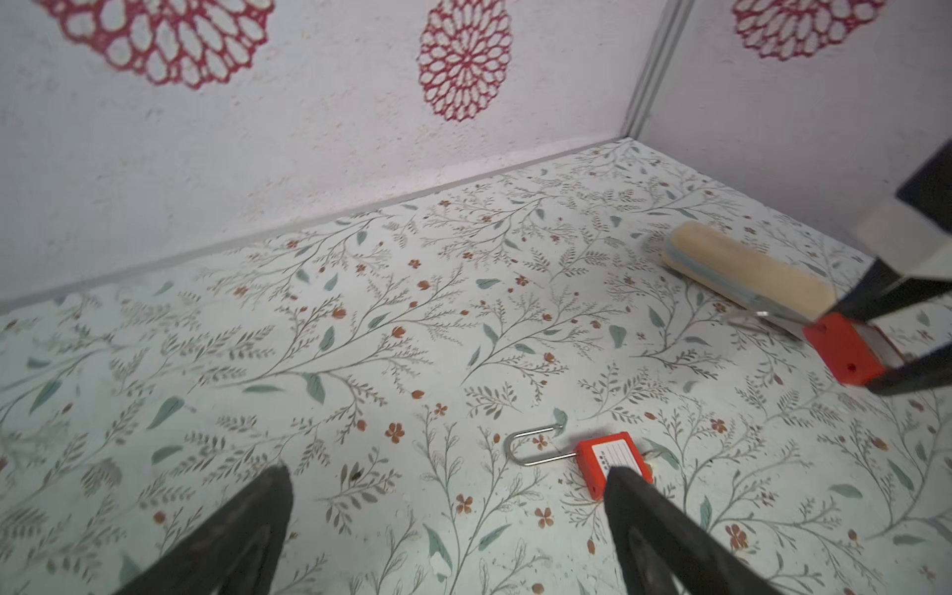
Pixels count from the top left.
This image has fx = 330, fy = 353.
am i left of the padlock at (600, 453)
yes
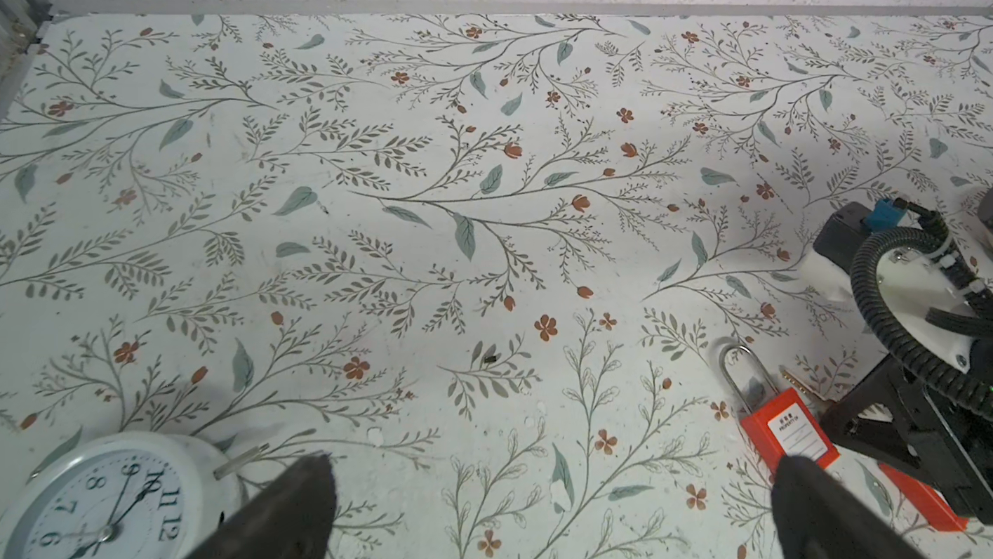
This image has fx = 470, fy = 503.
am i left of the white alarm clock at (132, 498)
no
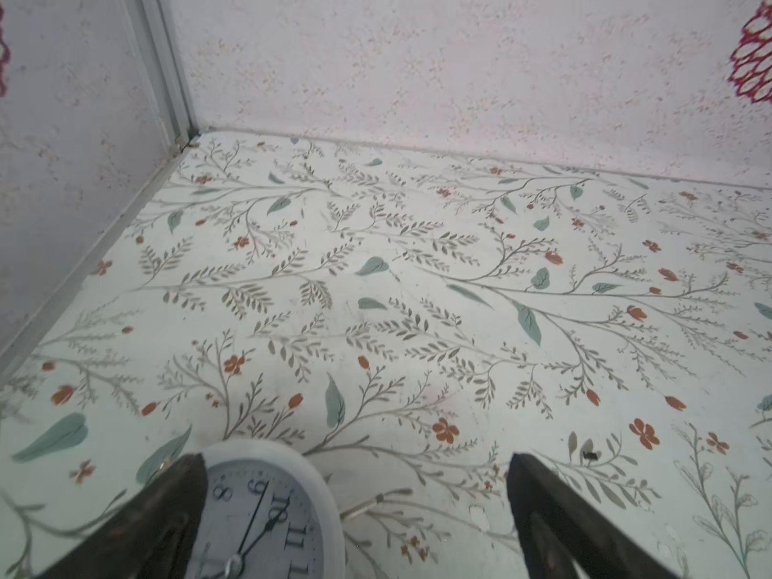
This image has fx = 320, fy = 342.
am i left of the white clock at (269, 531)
no
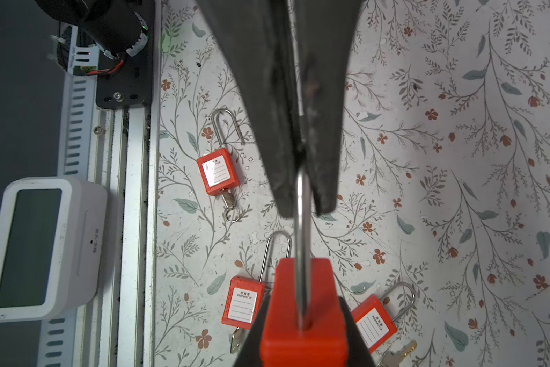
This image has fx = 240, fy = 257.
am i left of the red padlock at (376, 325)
yes
